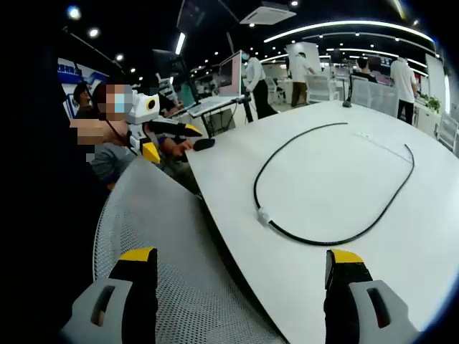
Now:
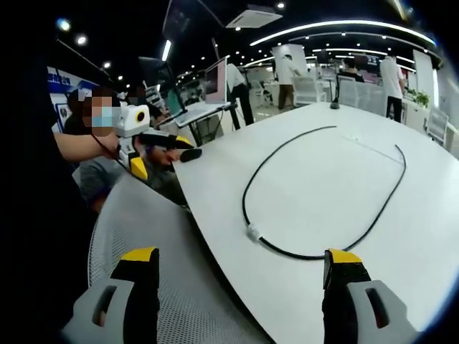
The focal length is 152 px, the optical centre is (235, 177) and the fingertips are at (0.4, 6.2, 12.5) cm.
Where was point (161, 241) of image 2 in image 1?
[173, 229]
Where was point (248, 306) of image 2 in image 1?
[256, 293]
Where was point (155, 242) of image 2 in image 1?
[166, 230]
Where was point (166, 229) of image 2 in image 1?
[178, 217]
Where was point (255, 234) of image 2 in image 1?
[265, 218]
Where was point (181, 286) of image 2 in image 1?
[191, 274]
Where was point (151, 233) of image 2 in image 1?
[163, 219]
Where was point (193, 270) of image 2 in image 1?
[204, 258]
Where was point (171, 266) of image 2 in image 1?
[183, 255]
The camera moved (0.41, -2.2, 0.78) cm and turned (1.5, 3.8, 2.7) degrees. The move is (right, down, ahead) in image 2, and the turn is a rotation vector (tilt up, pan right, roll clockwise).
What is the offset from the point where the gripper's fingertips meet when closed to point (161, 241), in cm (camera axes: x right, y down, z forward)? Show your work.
Same point in image 1: (173, 229)
Lens distortion: too large to triangulate
Depth ≈ 24.4 cm
Right of the camera ≈ -14.0 cm
Down from the camera ≈ 12.2 cm
From the fingertips = (right, down, depth) - fingertips = (-14.0, 12.2, 24.4) - (0.4, 6.2, 12.5) = (-14.4, 6.0, 11.9) cm
Between the fingers? no
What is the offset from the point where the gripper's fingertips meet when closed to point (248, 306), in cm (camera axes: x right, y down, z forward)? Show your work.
Same point in image 1: (256, 293)
Lens distortion: too large to triangulate
Depth ≈ 15.8 cm
Right of the camera ≈ 1.8 cm
Down from the camera ≈ 18.5 cm
From the fingertips = (right, down, depth) - fingertips = (1.8, 18.5, 15.8) - (0.4, 6.2, 12.5) = (1.4, 12.3, 3.3) cm
Between the fingers? no
